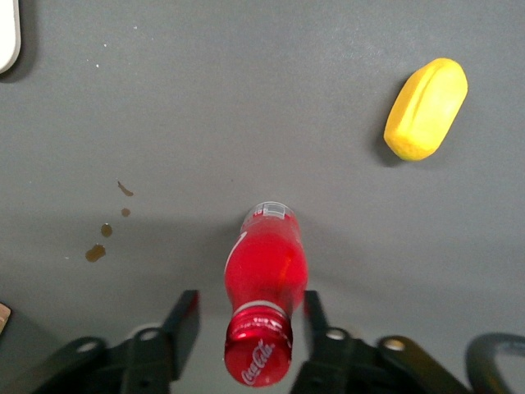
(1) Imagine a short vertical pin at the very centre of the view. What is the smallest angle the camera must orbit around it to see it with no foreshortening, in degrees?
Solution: About 80°
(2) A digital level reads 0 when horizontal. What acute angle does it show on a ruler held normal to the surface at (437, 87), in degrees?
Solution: About 73°
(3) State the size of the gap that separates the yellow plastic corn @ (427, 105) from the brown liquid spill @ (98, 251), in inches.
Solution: About 11.1 inches
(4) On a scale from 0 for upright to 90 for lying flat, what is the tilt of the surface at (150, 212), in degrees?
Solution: About 90°
